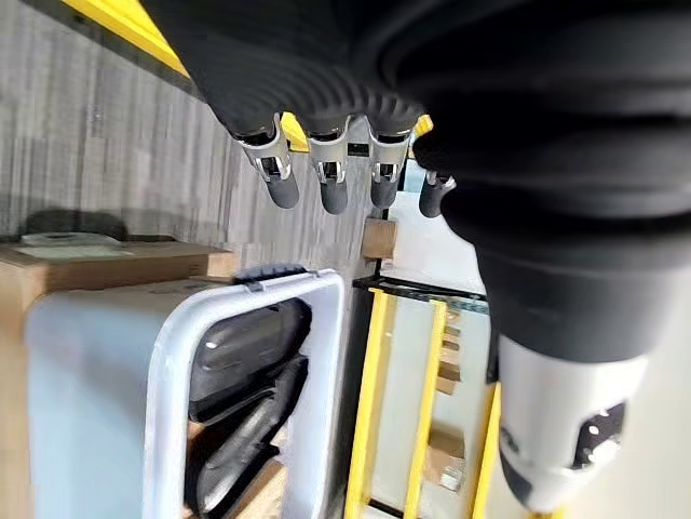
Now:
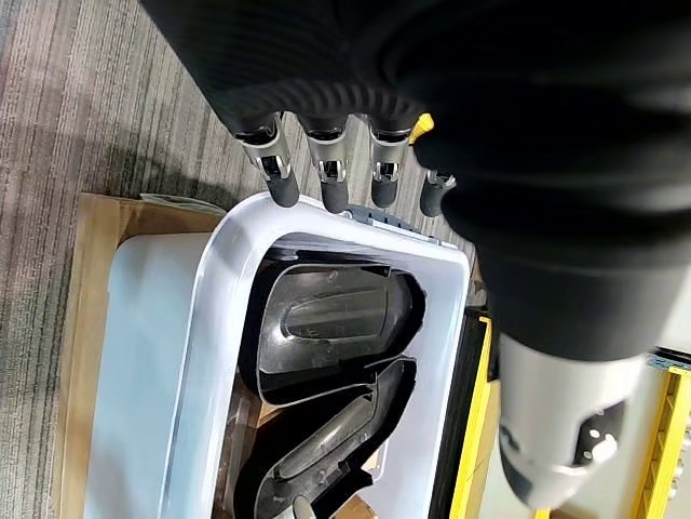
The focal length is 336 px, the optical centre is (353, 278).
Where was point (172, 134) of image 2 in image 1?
[46, 168]
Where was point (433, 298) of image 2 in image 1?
[317, 309]
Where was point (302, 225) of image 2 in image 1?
[217, 317]
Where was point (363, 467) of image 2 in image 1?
[272, 442]
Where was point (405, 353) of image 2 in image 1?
[298, 353]
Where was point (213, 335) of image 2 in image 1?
[167, 405]
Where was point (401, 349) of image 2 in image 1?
[295, 351]
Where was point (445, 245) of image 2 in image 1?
[322, 274]
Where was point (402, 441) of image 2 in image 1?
[301, 414]
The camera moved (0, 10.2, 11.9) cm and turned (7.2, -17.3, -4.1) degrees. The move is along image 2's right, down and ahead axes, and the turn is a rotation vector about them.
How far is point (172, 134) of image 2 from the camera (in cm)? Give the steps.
Match in image 1: (46, 168)
Lens distortion: small
Corrected for the turn = (46, 168) rotated by (-7.2, 17.3, 4.1) degrees = (206, 215)
Disparity in y = 215 − 134 = 81 px
Pixels from centre = 215 − 278 = -63 px
Depth = (focal length × move down − pixels from centre × move ahead) ÷ disparity = (336 × 10.2 − (-63) × 11.9) ÷ 81 = (3427.2 − (-749.7)) ÷ 81 = 4176.9 ÷ 81 = 51.6 cm
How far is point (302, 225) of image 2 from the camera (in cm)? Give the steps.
Match in image 1: (217, 317)
Lens distortion: small
Corrected for the turn = (217, 317) rotated by (-7.2, 17.3, 4.1) degrees = (320, 351)
Disparity in y = 351 − 225 = 126 px
Pixels from centre = 351 − 278 = 73 px
Depth = (focal length × move down − pixels from centre × move ahead) ÷ disparity = (336 × 10.2 − 73 × 11.9) ÷ 126 = (3427.2 − 868.7) ÷ 126 = 2558.5 ÷ 126 = 20.3 cm
